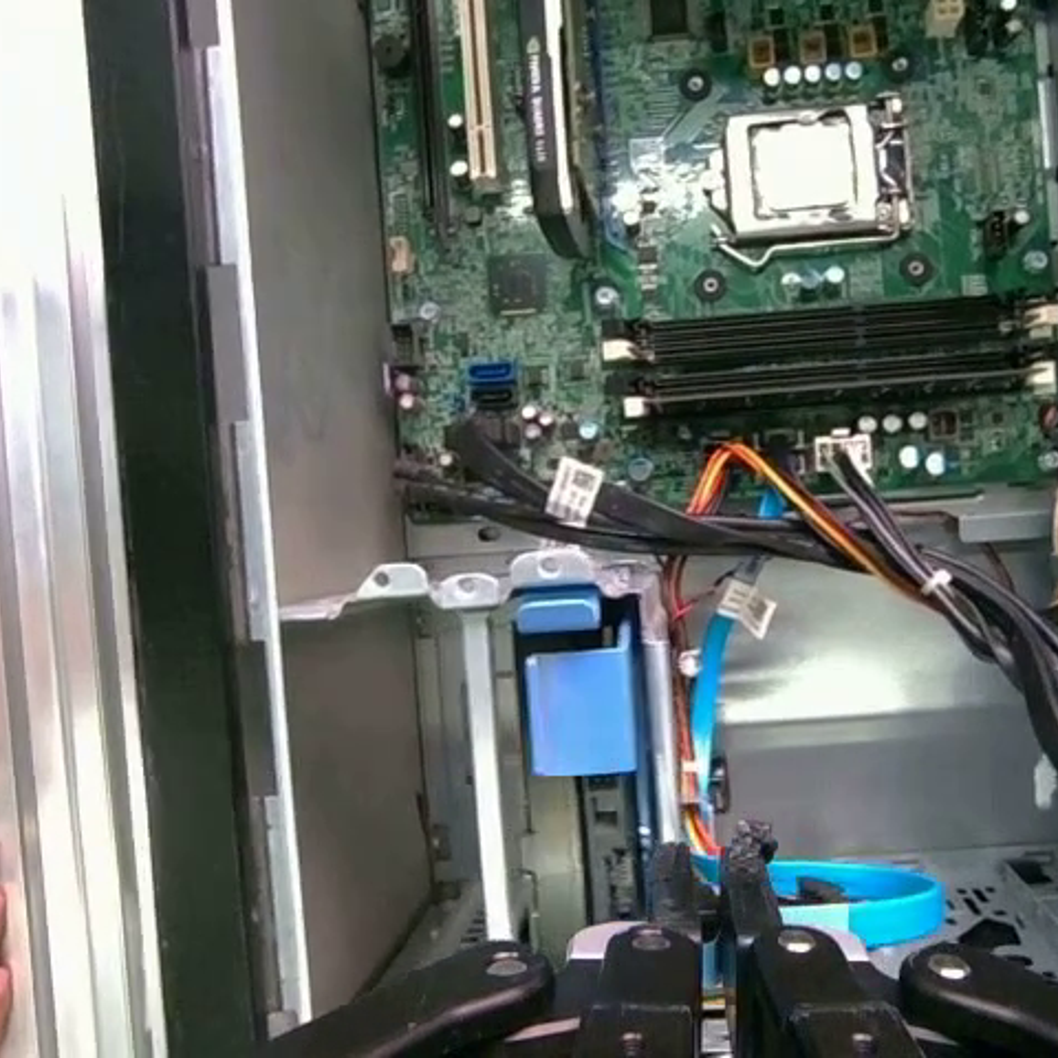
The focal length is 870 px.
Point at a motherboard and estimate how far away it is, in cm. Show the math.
Pixel: (686, 225)
Endpoints: (386, 251), (1052, 251)
Span in pixels = 1052 − 386 = 666 px
True span ≈ 24.4 cm
Depth = focal length × true span / span in pixels = 870 × 24.4 / 666 = 31.9 cm
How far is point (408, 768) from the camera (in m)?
0.32
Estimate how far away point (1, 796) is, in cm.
35.7
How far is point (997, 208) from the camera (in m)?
0.32
